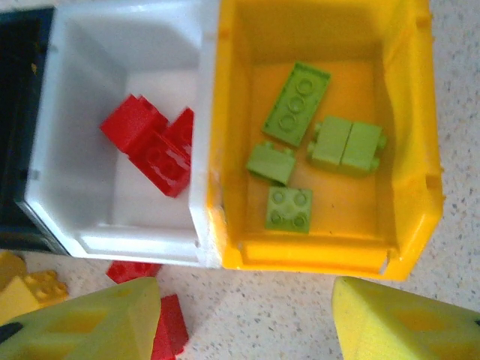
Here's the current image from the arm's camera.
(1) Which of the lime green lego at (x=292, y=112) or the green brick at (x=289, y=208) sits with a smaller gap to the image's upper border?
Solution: the lime green lego
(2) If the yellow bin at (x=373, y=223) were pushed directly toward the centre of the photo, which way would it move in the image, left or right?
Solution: left
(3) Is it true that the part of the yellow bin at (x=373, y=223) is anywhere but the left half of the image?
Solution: yes
